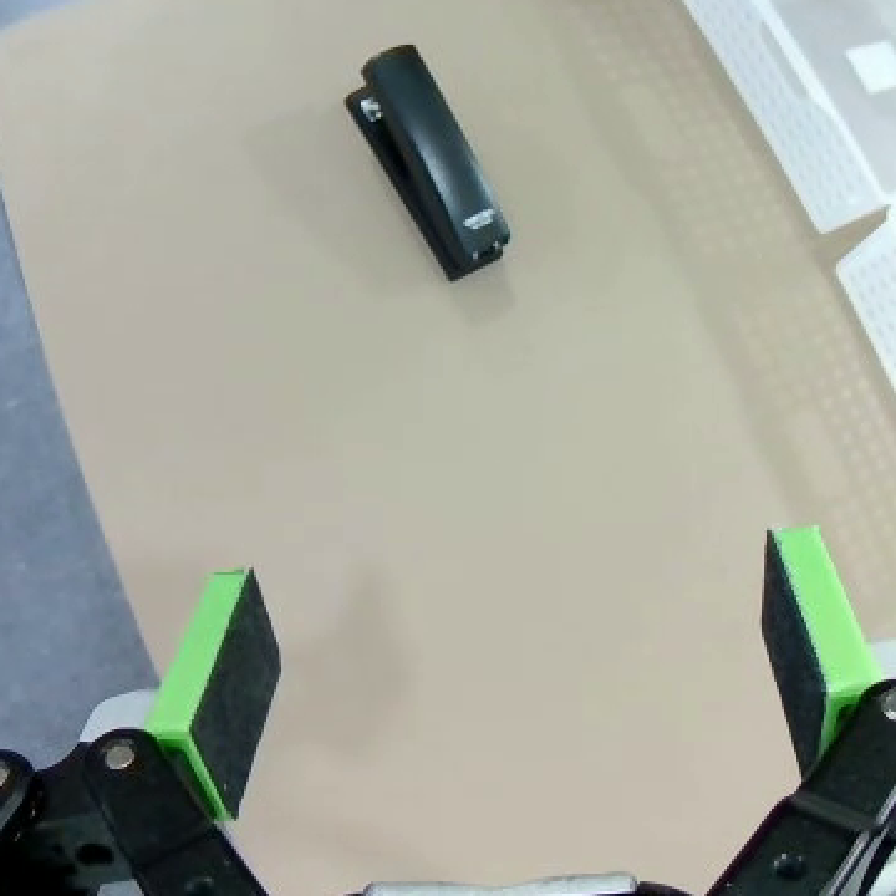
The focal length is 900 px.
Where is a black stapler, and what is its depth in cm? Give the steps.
Pixel: (399, 105)
Edges: (372, 61), (487, 262)
Size in the image = sqrt((487 - 372)^2 + (262 - 61)^2) = 232 px
Real size ≈ 11.6 cm
Depth = focal length * real size / size in the image = 900 * 11.6 / 232 = 45.0 cm
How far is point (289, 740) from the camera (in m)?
0.39
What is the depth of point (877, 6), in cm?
59.7
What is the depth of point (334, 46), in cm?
50.0
